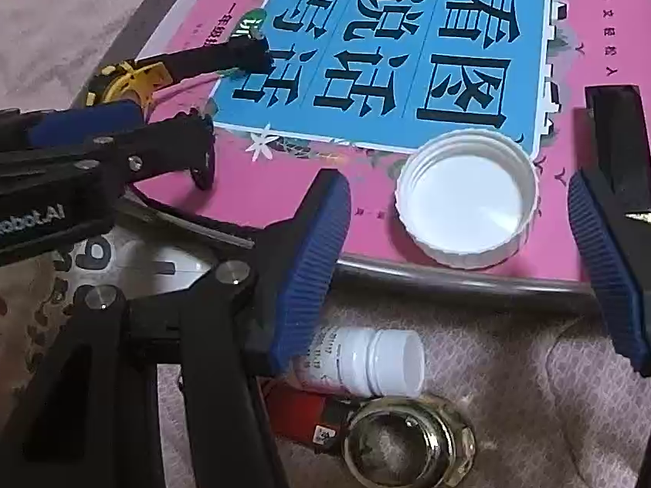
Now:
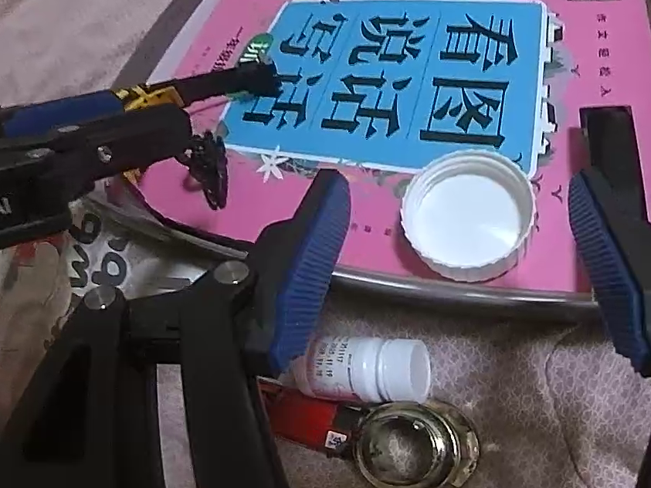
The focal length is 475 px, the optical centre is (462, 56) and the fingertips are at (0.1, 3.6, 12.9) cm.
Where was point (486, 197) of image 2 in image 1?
[485, 178]
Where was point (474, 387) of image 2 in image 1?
[471, 381]
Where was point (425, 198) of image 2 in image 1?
[421, 179]
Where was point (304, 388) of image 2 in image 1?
[291, 380]
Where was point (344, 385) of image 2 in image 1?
[332, 378]
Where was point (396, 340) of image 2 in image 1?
[389, 330]
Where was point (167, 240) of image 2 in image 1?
[151, 221]
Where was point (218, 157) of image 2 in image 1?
[206, 135]
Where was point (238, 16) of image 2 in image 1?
out of view
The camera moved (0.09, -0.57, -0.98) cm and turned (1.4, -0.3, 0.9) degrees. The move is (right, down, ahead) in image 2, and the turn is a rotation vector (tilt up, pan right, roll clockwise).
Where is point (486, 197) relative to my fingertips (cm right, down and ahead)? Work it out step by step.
Match in image 1: (485, 178)
Lens distortion: small
Corrected for the turn = (485, 178) rotated by (-1.4, 0.3, -0.9) degrees = (490, 190)
Shift in y = 190 - 197 = -7 px, too small to triangulate
Depth by eye ~ 18.2 cm
Right of the camera ~ 0.9 cm
Down from the camera ~ 5.6 cm
Offset = (right, down, depth) - fingertips = (0.9, 5.6, 18.2) - (0.1, 3.6, 12.9) = (0.8, 2.0, 5.3) cm
Would the fingertips close on that exact spot? no
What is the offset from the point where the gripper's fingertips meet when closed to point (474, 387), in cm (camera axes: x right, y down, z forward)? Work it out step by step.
Match in image 1: (471, 381)
Lens distortion: too large to triangulate
Depth by eye ~ 14.5 cm
Right of the camera ~ 0.4 cm
Down from the camera ~ 12.3 cm
Offset = (right, down, depth) - fingertips = (0.4, 12.3, 14.5) - (0.1, 3.6, 12.9) = (0.3, 8.7, 1.6) cm
Would the fingertips close on that exact spot? no
